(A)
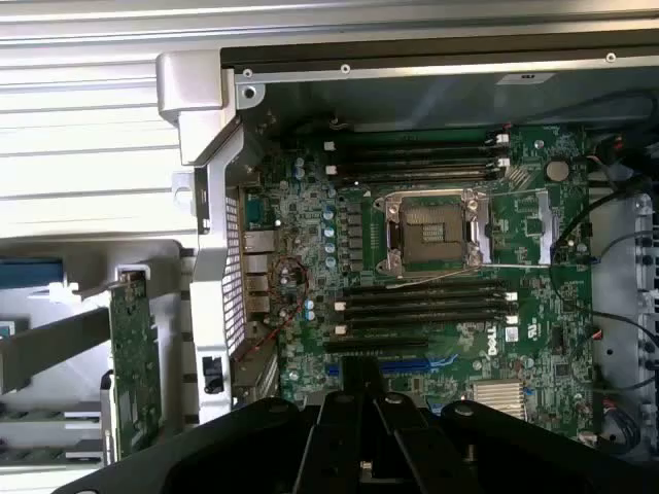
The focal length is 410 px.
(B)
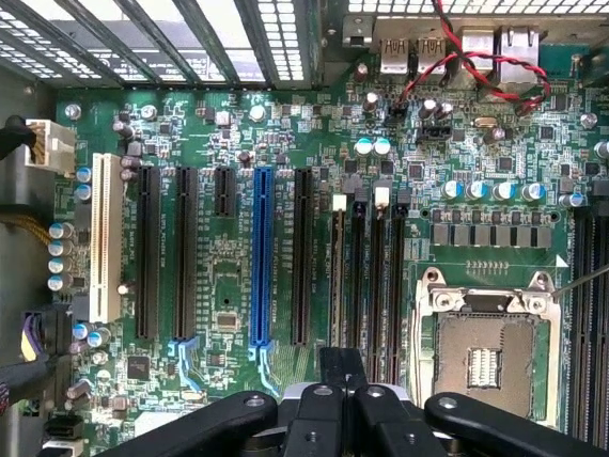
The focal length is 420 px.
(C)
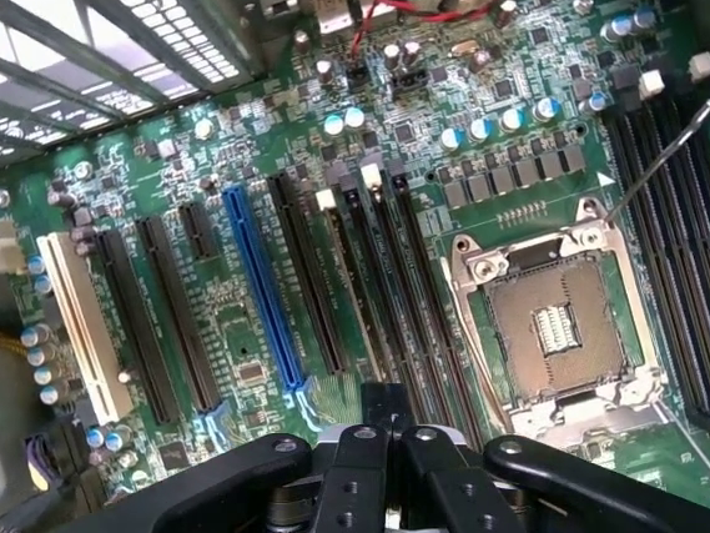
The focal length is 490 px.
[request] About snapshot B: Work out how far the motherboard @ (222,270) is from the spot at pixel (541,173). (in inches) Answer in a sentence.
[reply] distance from the motherboard @ (222,270) to the spot at pixel (541,173) is roughly 6.8 inches
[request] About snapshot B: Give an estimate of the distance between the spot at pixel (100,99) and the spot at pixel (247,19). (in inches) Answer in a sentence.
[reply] In the real scene, the spot at pixel (100,99) and the spot at pixel (247,19) are separated by 4.6 inches, point to point.
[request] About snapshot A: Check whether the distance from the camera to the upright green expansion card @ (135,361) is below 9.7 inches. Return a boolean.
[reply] false
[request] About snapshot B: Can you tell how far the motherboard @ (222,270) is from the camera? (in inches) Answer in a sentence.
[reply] The distance between the camera and the motherboard @ (222,270) comes out to 8.8 inches.
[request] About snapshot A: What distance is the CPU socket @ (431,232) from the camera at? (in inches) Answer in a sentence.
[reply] The estimated depth of the CPU socket @ (431,232) from the camera is 14.1 inches.
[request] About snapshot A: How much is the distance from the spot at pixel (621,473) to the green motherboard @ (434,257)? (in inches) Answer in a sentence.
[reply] Measured in 3D, the distance from the spot at pixel (621,473) to the green motherboard @ (434,257) is 11.3 inches.
